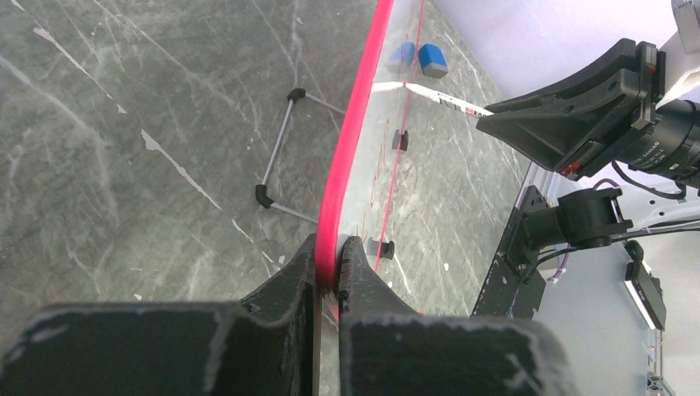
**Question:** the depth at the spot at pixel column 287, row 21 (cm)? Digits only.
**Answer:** 45

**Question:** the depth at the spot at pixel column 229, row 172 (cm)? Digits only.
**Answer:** 35

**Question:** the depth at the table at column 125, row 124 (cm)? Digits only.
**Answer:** 31

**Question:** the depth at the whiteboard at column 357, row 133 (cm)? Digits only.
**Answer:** 11

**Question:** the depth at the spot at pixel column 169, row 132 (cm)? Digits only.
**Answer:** 33

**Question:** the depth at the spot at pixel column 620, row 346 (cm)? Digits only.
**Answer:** 71

